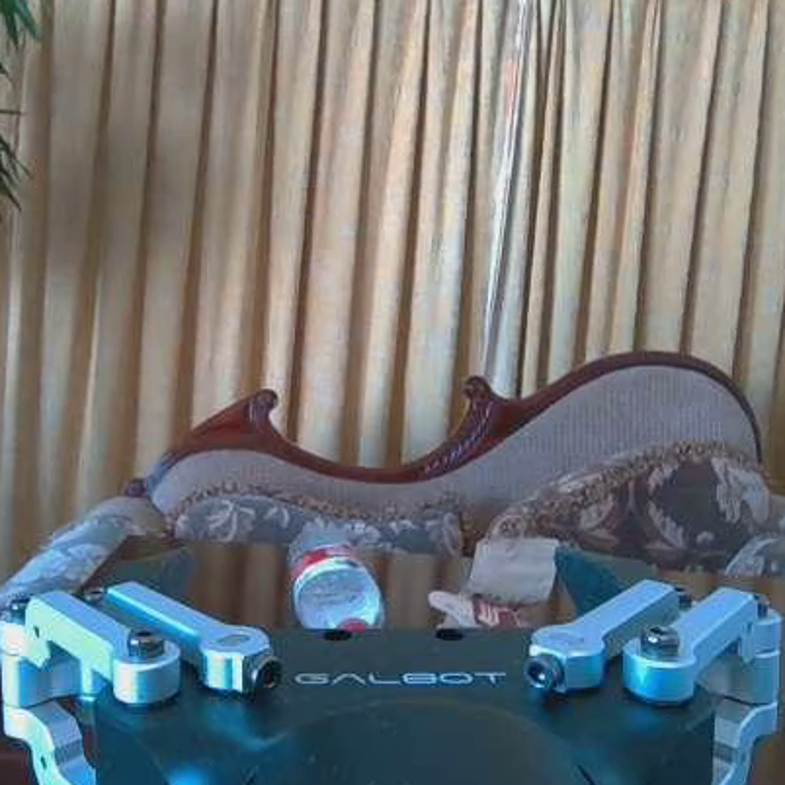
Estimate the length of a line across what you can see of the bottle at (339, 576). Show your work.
Physical size: about 6.3 cm
Opposite edges: (291, 576), (370, 576)
Apparent size = 370 - 291 = 79 px
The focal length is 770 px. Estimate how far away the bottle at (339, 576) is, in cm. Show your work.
Depth = focal length * physical size / apparent size = 770 * 6.3 / 79 = 61.4 cm
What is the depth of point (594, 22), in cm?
257.4
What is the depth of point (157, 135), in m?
2.49
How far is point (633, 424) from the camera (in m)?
2.00
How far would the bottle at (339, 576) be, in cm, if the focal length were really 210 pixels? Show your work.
Depth = focal length * physical size / apparent size = 210 * 6.3 / 79 = 16.7 cm
